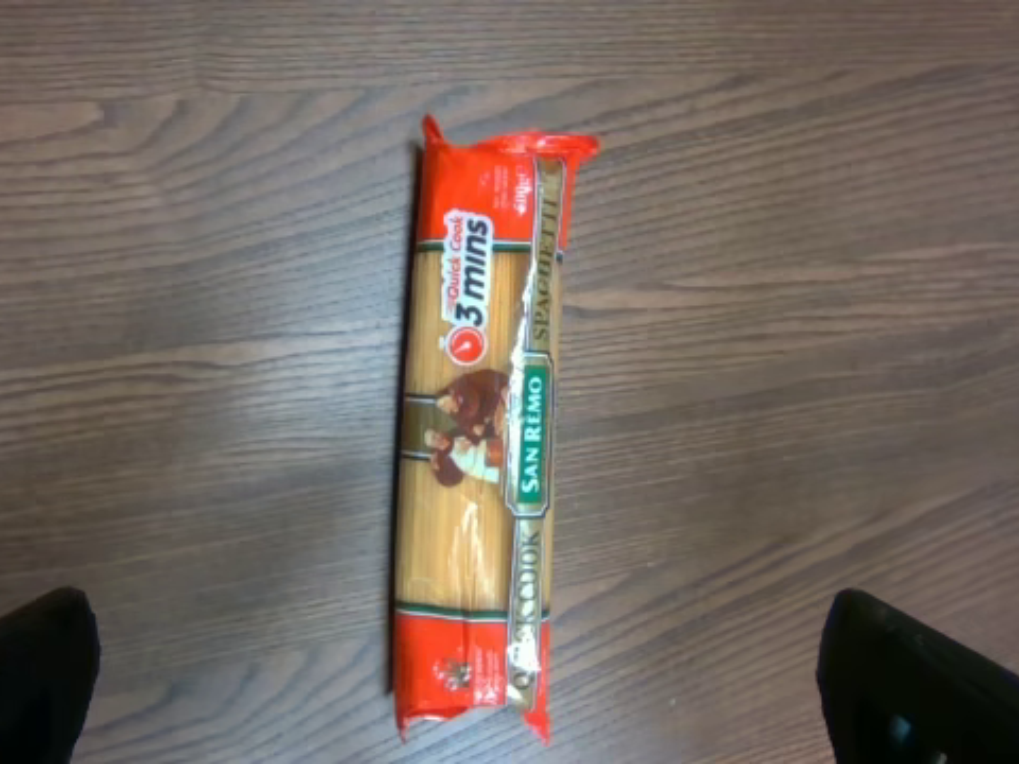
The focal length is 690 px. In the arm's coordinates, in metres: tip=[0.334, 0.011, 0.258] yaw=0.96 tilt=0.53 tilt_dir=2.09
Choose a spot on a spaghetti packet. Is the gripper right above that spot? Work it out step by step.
Spaghetti packet: at (474, 501)
Going straight down, the gripper lands at: (316, 460)
Offset right in the image ≈ 0.073 m
Offset up in the image ≈ -0.017 m
Image right, in the arm's axes = (cos(yaw), sin(yaw)) = (cos(0.96), sin(0.96)) = (0.574, 0.819)
Image up, in the arm's axes = (-sin(yaw), cos(yaw)) = (-0.819, 0.574)
Move = offset right × image right + offset up × image up = 0.073 × (0.574, 0.819) + (-0.017) × (-0.819, 0.574) = (0.056, 0.050) m
New position = tip + move = (0.334, 0.011) + (0.056, 0.050) = (0.390, 0.061) m
Distance to move = √(0.056² + 0.050²) = 0.075 m
Lined up (within 0.02 m)? 0.075 ≥ 0.02, so no
